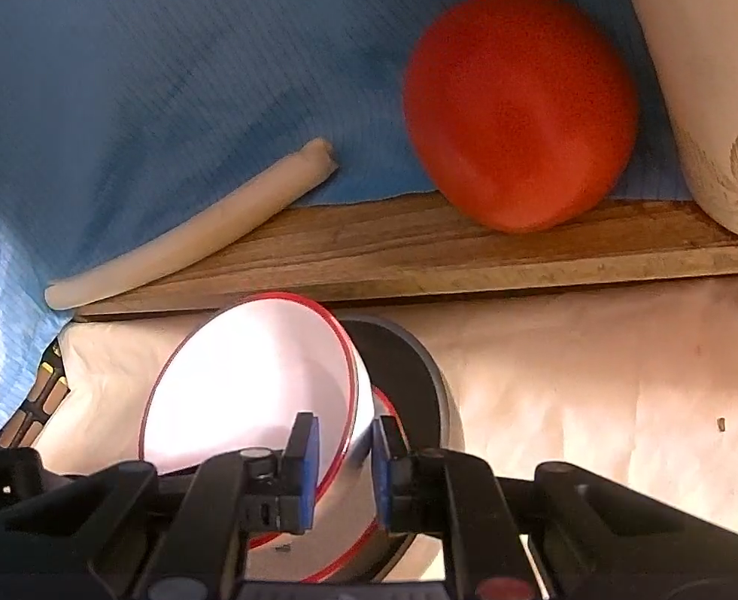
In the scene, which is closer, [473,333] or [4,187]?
[473,333]

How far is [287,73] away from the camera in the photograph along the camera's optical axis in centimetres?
22.4

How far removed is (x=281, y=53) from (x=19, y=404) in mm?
309

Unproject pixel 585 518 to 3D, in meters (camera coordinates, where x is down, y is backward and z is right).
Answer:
(0.031, -0.071, 0.031)

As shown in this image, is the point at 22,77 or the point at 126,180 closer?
the point at 22,77

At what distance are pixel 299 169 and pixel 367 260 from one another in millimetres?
63

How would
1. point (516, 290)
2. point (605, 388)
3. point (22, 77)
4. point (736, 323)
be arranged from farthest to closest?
point (22, 77) → point (516, 290) → point (605, 388) → point (736, 323)

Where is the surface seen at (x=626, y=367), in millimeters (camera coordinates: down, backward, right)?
(24, -185, 93)

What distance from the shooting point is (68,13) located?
210mm

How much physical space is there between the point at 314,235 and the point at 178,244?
80 mm

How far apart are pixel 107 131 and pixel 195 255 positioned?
3.52 inches

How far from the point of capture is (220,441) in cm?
17.0

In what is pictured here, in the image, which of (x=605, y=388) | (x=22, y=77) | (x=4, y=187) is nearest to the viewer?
(x=605, y=388)

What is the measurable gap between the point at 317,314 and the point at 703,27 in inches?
4.85

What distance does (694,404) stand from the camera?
164 mm

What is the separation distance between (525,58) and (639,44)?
0.125ft

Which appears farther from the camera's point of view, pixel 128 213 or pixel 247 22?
pixel 128 213

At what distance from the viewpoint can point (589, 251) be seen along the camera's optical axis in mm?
152

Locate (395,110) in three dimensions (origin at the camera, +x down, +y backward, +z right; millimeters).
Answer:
(-76, -214, 11)

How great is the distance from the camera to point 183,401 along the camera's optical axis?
173mm

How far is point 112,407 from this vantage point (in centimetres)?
36.5

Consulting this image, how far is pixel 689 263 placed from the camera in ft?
0.448

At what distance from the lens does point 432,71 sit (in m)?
0.146
